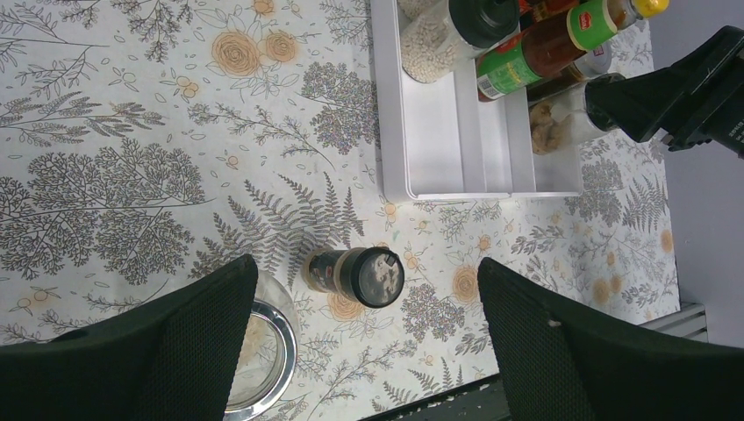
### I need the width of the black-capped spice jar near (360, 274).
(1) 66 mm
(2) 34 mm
2

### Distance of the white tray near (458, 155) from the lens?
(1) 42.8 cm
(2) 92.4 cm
1

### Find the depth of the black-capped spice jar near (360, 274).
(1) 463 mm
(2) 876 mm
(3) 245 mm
3

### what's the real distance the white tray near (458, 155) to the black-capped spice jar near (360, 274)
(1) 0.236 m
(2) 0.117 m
1

